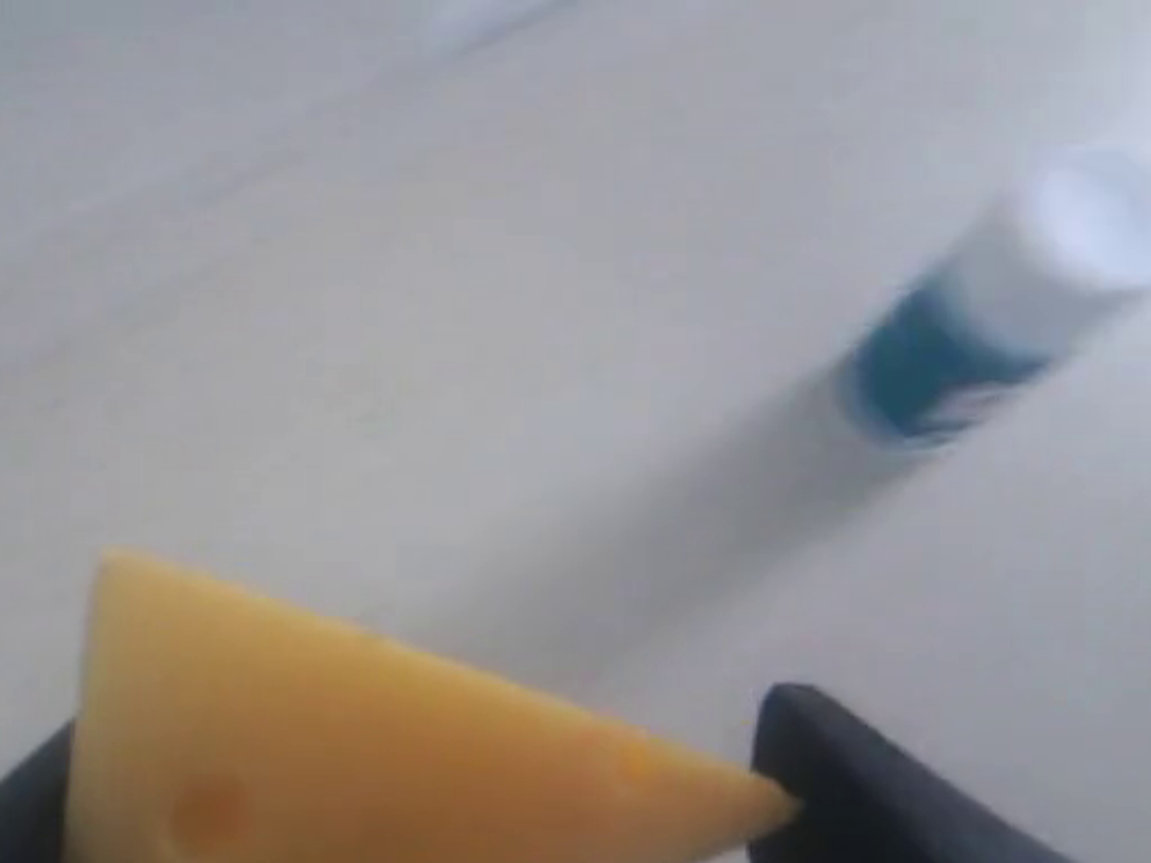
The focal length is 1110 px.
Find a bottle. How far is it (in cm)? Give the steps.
Pixel: (1059, 254)
Edges: (959, 240), (1057, 359)
Size in the image = sqrt((1057 - 959)^2 + (359 - 240)^2) = 154 px
Physical size: about 3.1 cm
Distance = focal length * physical size / size in the image = 1110 * 3.1 / 154 = 22.3 cm
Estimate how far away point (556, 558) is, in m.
0.257
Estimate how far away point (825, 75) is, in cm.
33.6
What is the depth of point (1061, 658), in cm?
26.6
